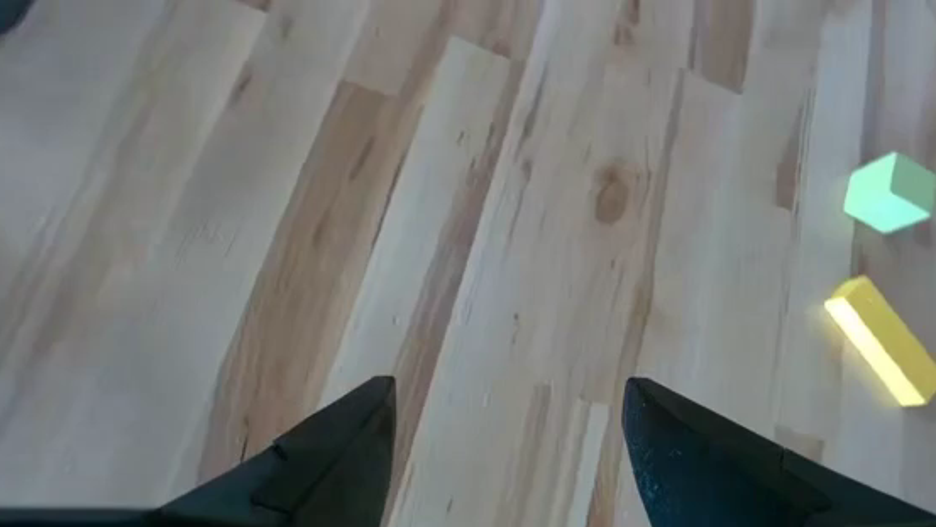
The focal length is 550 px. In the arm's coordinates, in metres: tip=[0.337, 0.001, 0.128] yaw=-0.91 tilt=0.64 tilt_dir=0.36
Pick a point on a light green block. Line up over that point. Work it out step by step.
Light green block: at (891, 188)
Spot straight below the gripper: (421, 434)
Error right in the picture: about 0.261 m
Error up in the picture: about 0.137 m
Picture right, in the arm's axes = (cos(yaw), sin(yaw)) = (cos(-0.91), sin(-0.91)) = (0.614, -0.790)
Picture up, in the arm's axes = (-sin(yaw), cos(yaw)) = (0.790, 0.614)
Move = error right * picture right + error up * picture up = 0.261 * (0.614, -0.790) + 0.137 * (0.790, 0.614) = (0.268, -0.122) m
New position = tip + move = (0.337, 0.001) + (0.268, -0.122) = (0.605, -0.121) m
Distance to move = sqrt(0.268^2 + (-0.122)^2) = 0.294 m
Lined up already (within 0.02 m)? 0.294 >= 0.02, so no
